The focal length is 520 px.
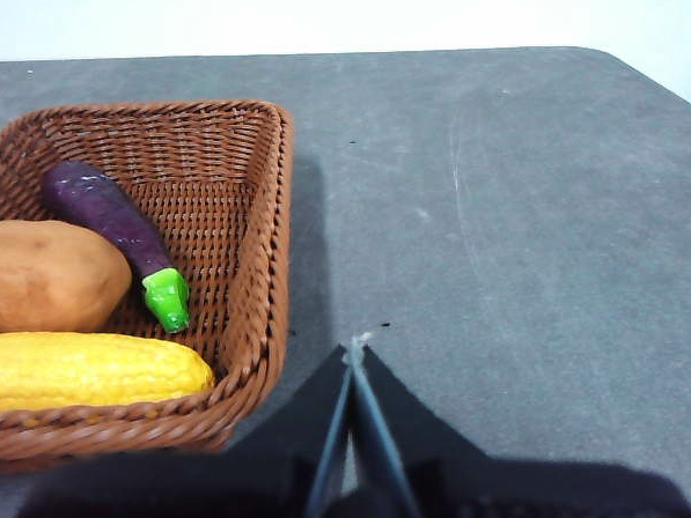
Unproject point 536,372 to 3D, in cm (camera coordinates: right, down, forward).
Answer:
(9.8, 5.9, 26.7)

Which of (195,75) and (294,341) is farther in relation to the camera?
(195,75)

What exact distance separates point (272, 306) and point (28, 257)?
0.111 meters

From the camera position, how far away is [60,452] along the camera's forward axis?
0.171 m

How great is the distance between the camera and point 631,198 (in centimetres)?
39.9

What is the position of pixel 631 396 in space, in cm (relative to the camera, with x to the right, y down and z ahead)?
(14.0, 6.7, 25.5)

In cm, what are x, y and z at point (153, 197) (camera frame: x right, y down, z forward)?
(-14.0, -4.5, 38.5)

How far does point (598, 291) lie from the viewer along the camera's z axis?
31.5 centimetres

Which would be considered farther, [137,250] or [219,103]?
[219,103]

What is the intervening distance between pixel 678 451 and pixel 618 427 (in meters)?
0.026

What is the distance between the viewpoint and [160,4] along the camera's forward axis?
64.6 centimetres

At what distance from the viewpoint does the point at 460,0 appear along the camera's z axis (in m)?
0.668

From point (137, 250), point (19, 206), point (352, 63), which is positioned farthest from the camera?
point (352, 63)

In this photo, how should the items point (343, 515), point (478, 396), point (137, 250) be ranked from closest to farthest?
point (343, 515)
point (478, 396)
point (137, 250)

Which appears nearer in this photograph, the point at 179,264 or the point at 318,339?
the point at 318,339

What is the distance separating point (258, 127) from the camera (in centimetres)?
39.1

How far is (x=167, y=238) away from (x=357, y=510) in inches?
11.95

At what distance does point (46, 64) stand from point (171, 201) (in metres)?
0.424

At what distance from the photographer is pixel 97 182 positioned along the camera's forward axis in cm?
31.4

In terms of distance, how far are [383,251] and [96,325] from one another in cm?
17.9

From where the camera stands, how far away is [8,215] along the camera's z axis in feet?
1.062

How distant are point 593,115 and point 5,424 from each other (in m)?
0.546

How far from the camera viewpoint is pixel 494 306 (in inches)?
12.05
